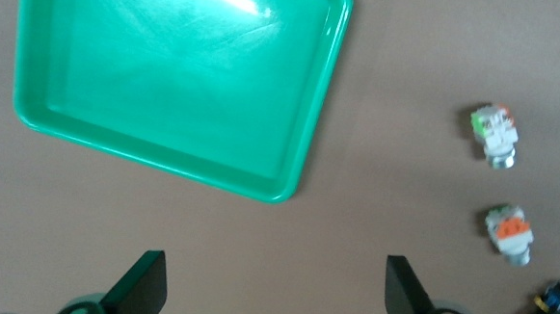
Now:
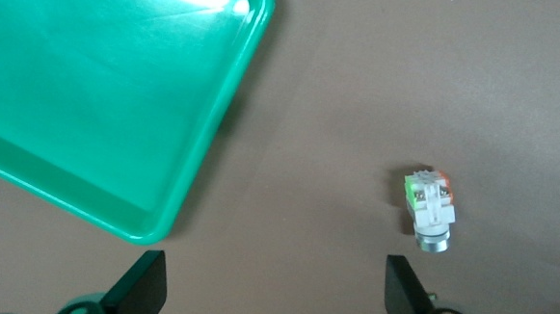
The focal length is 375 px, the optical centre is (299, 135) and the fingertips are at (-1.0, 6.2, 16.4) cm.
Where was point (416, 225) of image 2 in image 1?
[487, 148]
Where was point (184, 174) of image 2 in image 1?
[302, 143]
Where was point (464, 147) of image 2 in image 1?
[515, 83]
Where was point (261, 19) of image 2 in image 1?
[345, 14]
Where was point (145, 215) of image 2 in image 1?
[272, 181]
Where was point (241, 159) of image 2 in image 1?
[339, 125]
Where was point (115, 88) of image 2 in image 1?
[234, 88]
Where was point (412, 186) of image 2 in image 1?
[479, 119]
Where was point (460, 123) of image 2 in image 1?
[509, 64]
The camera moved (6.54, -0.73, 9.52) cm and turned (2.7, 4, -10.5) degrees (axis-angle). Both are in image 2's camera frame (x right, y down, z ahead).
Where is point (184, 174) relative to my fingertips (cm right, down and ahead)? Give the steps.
Match in image 1: (302, 143)
Lens distortion: small
Corrected for the turn = (302, 143) rotated by (-2.7, -4, 10.5) degrees = (273, 159)
Parallax in x = 273 - 184 = 89 px
Pixels from centre = 273 - 299 = -26 px
Depth = (focal length * move right - pixels from centre * move ahead) / parallax = (375 * 6.54 - (-26) * 9.52) / 89 = (2452.5 - (-247.52)) / 89 = 2700.02 / 89 = 30.3 cm
Right of the camera = (x - centre x) * depth / focal length = (184 - 299) * 30.3 / 375 = -9.3 cm
Down from the camera = (y - centre y) * depth / focal length = (174 - 135) * 30.3 / 375 = 3.2 cm
Offset = (right, down, depth) - fingertips = (-9.3, 3.2, 30.3) - (-1.0, 6.2, 16.4) = (-8.3, -3.0, 13.9) cm
Between the fingers? no
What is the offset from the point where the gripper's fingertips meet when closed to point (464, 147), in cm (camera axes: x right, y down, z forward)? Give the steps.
Match in image 1: (515, 83)
Lens distortion: small, but the point shifts too little to triangulate reliably
Estimated depth: about 31.2 cm
Right of the camera = (x - centre x) * depth / focal length = (464 - 299) * 31.2 / 375 = 13.7 cm
Down from the camera = (y - centre y) * depth / focal length = (147 - 135) * 31.2 / 375 = 1.0 cm
Offset = (right, down, depth) - fingertips = (13.7, 1.0, 31.2) - (-1.0, 6.2, 16.4) = (14.7, -5.2, 14.8) cm
Between the fingers? no
